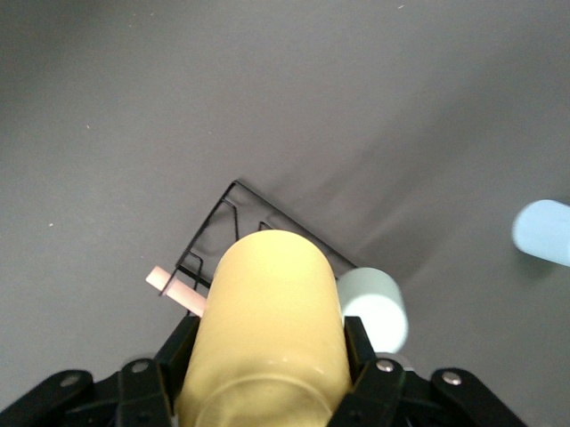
> How far is the spot at pixel x=403, y=326 from me, looking through this camera? Use a full sentence.
The z-distance from the camera to the spot at pixel x=403, y=326 is 11.2 in.
> Which has more distance from the camera: the spot at pixel x=160, y=407 or the spot at pixel x=134, y=190? Use a full sentence.
In this photo, of the spot at pixel x=134, y=190 and the spot at pixel x=160, y=407, the more distant one is the spot at pixel x=134, y=190.
> Tell me which of the spot at pixel x=51, y=193 and the spot at pixel x=281, y=342 is more distant from the lens. Use a full sentence.
Between the spot at pixel x=281, y=342 and the spot at pixel x=51, y=193, the one that lies farther from the camera is the spot at pixel x=51, y=193.
